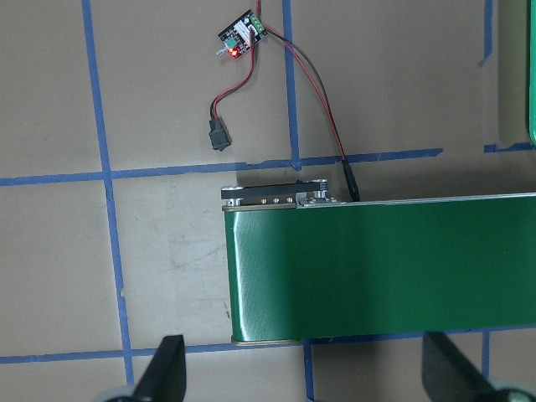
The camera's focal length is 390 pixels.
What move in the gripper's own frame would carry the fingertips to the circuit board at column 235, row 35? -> Left 5.6 cm, up 22.2 cm, forward 33.2 cm
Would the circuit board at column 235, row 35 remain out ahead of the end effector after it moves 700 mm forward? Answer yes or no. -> No
